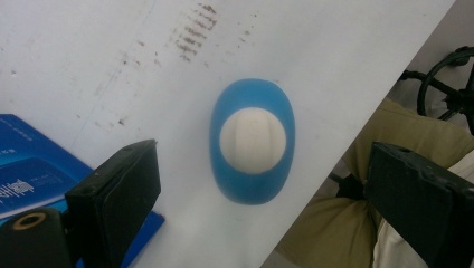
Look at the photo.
Between the white cap at column 253, row 139 and the bottle at column 252, row 184, how far is it?
A. 5.4 cm
B. 3.7 cm
C. 1.8 cm
D. 2.6 cm
-> B.
What's the z-distance of the white cap from the camera?
A. 18.7 cm
B. 11.2 cm
C. 31.2 cm
-> B.
How wide is the white cap from the gripper's point of view?
A. 6.4 cm
B. 3.1 cm
C. 13.1 cm
-> B.
